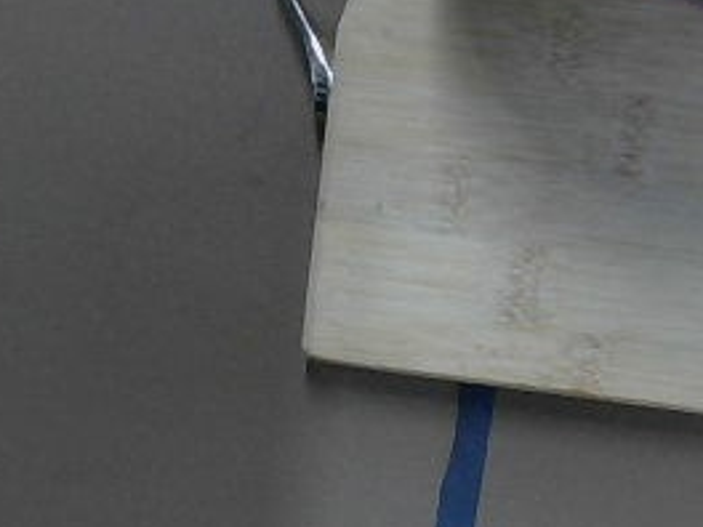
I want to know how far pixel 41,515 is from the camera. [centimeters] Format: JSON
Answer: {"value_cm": 31.9}
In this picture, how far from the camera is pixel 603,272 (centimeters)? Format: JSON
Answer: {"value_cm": 29.0}
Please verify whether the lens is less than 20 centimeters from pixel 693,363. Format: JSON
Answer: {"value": false}
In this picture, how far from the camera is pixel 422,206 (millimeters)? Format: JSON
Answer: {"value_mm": 294}
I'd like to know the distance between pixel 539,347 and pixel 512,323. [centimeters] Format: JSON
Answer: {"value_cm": 0.9}
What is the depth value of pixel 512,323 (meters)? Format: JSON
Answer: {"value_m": 0.292}
